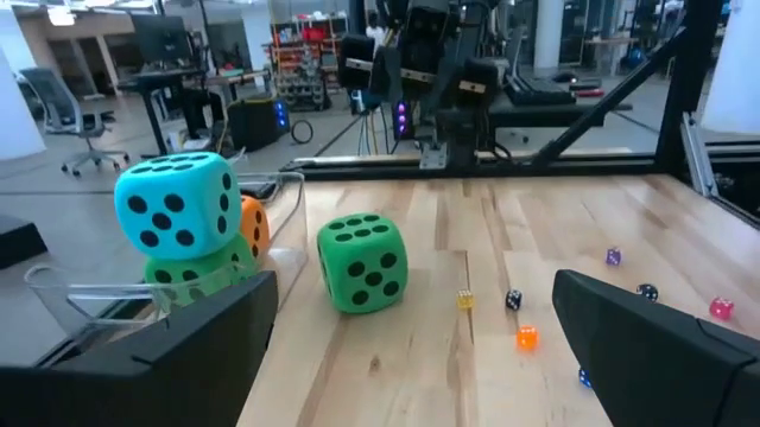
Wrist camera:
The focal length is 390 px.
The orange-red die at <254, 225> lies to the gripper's left.
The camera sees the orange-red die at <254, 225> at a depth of 18.6 in.
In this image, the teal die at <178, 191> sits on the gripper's left.
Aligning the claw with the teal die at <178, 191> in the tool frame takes 7.1 in left and 1.3 in down.
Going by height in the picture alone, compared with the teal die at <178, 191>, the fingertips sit lower.
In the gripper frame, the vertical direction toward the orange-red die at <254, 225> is down.
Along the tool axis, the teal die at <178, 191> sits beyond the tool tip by 8.1 in.
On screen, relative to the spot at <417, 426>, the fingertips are higher.
